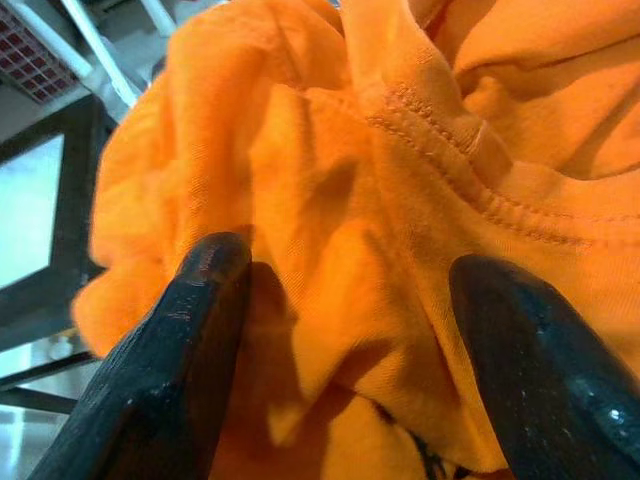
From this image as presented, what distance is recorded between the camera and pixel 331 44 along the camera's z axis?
0.132m

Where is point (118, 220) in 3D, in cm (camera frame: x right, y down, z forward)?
(-6.4, -0.6, 12.8)

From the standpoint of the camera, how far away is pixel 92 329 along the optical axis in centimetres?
10.6

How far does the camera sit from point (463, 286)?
8.8cm

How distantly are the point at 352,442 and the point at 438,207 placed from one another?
0.060 m

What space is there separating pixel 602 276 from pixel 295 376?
3.13 inches

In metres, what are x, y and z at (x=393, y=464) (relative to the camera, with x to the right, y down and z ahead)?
(0.016, 0.049, 0.088)

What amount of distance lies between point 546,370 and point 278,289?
0.194 ft

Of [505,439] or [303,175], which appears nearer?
[505,439]

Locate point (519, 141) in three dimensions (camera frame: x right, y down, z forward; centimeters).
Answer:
(5.9, -2.9, 12.1)

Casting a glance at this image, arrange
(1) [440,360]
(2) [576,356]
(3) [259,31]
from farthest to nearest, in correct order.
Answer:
(3) [259,31] → (1) [440,360] → (2) [576,356]

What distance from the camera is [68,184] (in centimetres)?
61.2

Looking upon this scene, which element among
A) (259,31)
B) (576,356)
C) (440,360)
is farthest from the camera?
(259,31)

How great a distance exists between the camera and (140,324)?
2.62 inches

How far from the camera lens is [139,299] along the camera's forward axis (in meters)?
0.110

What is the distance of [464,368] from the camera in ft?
0.307

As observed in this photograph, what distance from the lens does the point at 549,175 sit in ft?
0.361

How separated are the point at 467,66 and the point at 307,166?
5.9 cm

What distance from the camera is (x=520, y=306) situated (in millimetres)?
71

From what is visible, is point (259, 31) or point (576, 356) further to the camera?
point (259, 31)

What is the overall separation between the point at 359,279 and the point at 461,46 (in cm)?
8.1

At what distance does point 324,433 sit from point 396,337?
0.027 m

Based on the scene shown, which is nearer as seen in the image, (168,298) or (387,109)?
(168,298)
